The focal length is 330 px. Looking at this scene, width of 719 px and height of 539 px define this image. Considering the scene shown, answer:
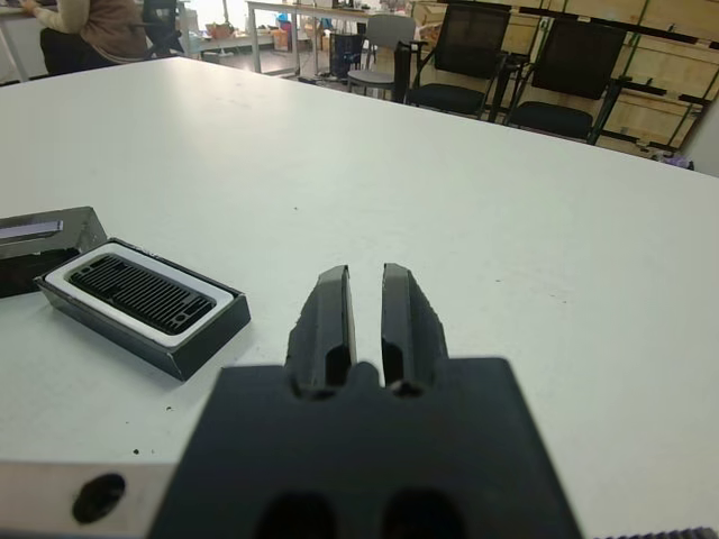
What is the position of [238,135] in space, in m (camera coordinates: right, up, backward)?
(-0.172, 0.198, -0.431)

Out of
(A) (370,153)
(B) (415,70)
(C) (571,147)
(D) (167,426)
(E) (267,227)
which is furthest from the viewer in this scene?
(B) (415,70)

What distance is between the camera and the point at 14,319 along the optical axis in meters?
0.184

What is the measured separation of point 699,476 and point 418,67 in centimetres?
283.3

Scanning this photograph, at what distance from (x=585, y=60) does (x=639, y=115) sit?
0.526 metres

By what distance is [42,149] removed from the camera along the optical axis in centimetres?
35.9

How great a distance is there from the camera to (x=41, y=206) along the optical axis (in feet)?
0.902

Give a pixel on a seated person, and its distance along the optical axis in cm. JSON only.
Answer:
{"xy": [96, 23], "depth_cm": 171.7}

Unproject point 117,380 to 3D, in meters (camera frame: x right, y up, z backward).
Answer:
(-0.125, -0.045, -0.163)

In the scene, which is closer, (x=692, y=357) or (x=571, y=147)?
(x=692, y=357)

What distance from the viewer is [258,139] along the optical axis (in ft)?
1.384

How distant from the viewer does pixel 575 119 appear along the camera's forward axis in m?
2.034

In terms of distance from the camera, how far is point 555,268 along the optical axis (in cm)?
26.0

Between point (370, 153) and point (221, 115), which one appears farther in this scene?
point (221, 115)

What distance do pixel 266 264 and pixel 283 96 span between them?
0.480 meters

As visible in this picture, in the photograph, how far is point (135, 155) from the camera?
0.364 m

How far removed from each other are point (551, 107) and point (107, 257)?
269.4cm

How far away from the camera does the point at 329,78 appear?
146.62 inches
